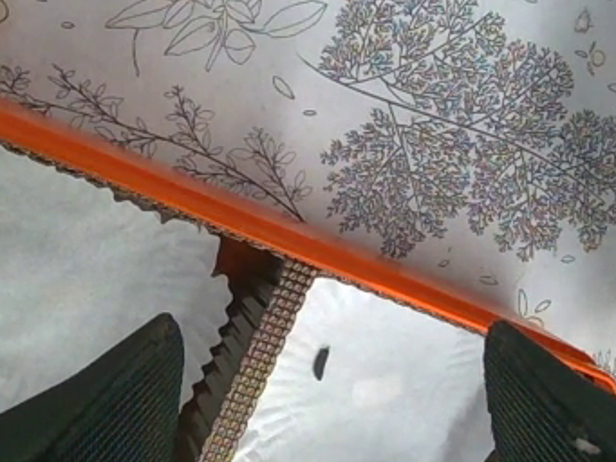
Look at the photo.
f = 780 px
So which is further, the point at (584, 101) or the white fluted paper liner at pixel (29, 280)?
Answer: point at (584, 101)
In this picture, how far from the camera is the floral-printed tablecloth at pixel (481, 136), in cm?
Answer: 25.7
Depth of the point at (584, 199) from the viewer, in cm?
Answer: 27.5
